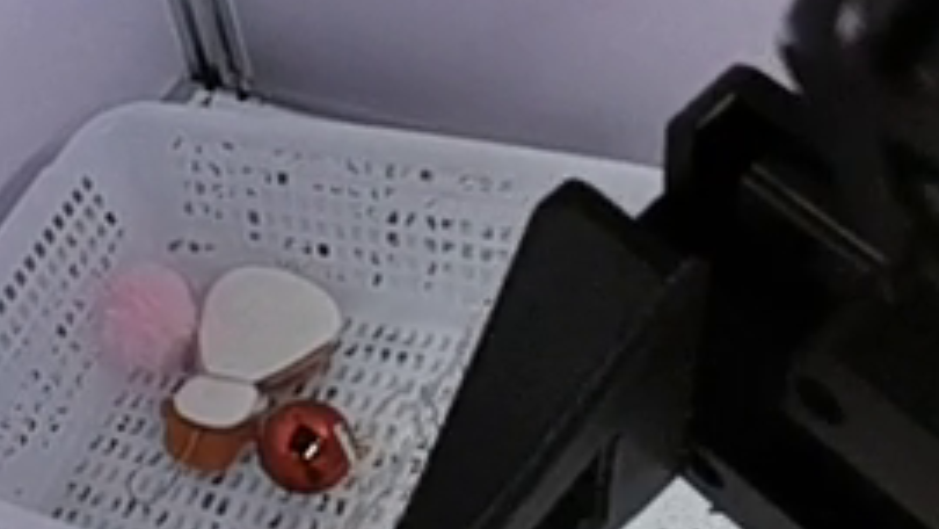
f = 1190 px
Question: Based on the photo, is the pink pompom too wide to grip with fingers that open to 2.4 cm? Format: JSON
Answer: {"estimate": true}

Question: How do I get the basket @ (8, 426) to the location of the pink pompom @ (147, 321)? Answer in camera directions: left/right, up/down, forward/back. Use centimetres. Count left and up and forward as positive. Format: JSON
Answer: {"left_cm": -6.5, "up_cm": 4.9, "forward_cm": 4.7}

